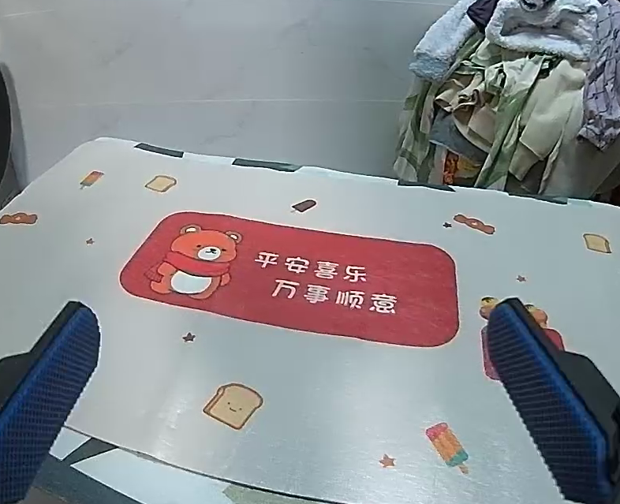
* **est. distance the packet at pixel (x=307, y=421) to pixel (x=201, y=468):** No packet in view.
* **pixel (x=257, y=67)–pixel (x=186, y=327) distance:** 39.1 inches.
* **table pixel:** (x=595, y=337)
